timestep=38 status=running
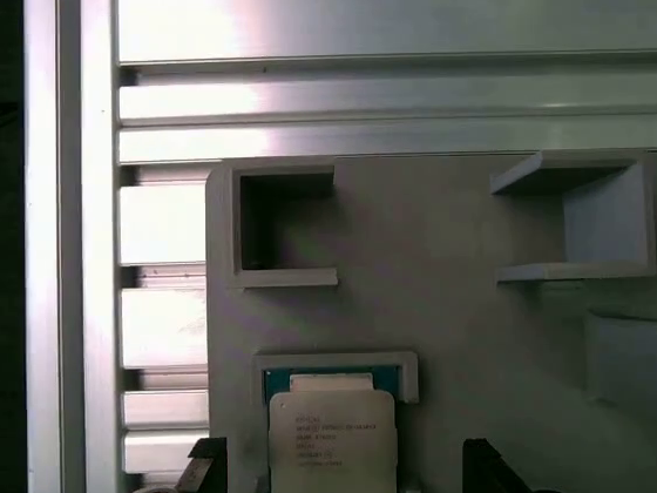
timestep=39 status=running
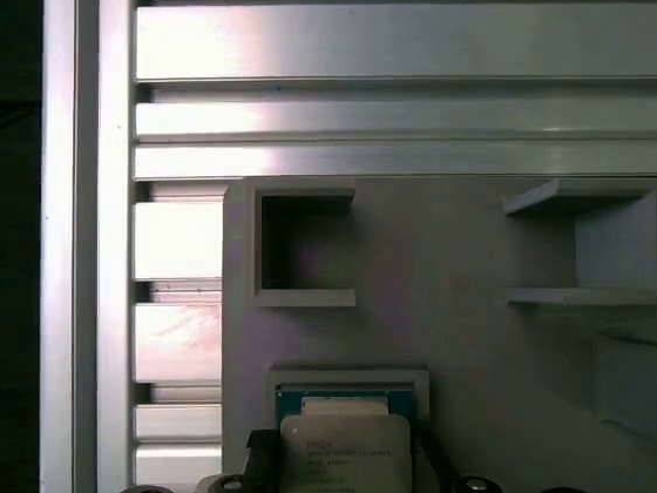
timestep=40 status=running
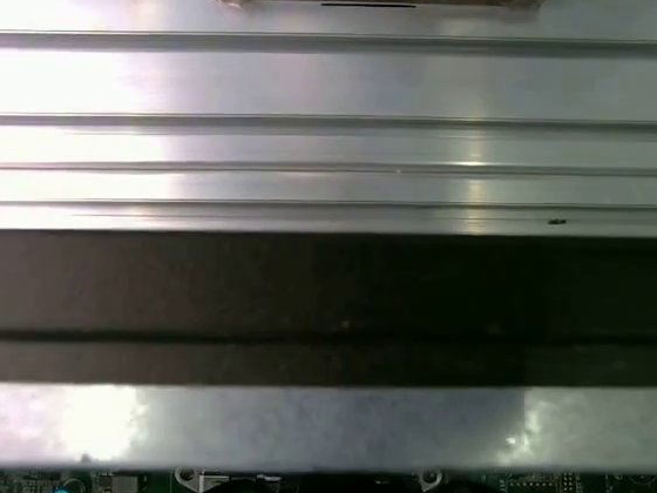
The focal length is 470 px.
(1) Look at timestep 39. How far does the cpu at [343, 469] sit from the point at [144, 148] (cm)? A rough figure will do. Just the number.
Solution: 14
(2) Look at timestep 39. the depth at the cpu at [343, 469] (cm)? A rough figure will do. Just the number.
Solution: 15
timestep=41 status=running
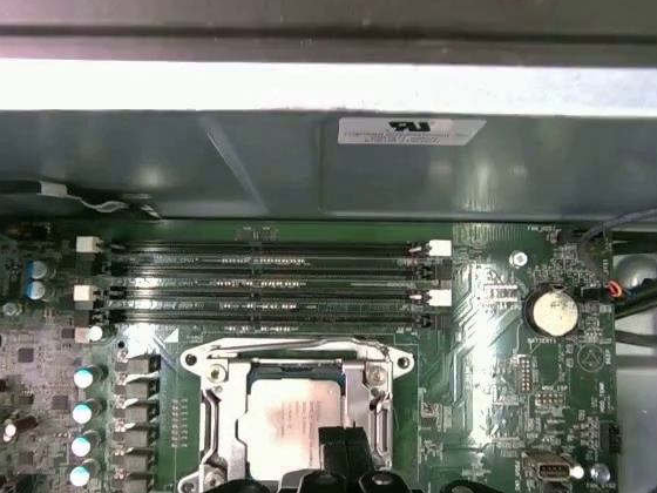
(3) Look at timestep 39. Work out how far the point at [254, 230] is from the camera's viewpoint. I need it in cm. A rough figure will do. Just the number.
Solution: 14
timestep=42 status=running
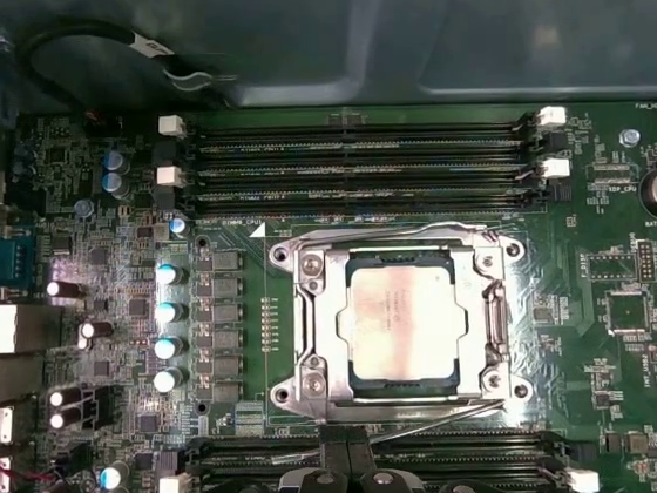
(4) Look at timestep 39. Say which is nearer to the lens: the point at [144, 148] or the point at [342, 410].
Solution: point at [342, 410]
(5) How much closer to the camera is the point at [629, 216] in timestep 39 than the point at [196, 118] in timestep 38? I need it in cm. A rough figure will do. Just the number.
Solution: 3
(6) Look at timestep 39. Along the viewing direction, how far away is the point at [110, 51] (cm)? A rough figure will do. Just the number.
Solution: 19
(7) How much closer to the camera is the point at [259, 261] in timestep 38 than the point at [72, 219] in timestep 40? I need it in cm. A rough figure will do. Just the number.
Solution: 5
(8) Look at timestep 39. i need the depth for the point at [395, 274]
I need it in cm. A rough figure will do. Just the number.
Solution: 18
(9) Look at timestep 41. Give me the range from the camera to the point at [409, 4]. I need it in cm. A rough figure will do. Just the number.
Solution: 6
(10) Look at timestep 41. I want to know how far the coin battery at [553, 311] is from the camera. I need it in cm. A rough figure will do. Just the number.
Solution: 20
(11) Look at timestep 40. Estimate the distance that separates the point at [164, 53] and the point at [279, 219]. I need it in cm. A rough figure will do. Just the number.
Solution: 9
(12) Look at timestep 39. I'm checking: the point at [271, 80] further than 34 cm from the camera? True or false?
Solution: false
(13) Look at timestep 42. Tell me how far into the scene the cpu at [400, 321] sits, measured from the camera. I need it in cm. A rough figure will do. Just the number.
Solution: 18
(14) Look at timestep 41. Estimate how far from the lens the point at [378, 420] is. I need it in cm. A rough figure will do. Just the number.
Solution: 20
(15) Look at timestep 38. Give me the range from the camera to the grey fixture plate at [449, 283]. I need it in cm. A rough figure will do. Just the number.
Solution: 17
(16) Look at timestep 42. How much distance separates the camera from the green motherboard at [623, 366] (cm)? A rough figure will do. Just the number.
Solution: 19
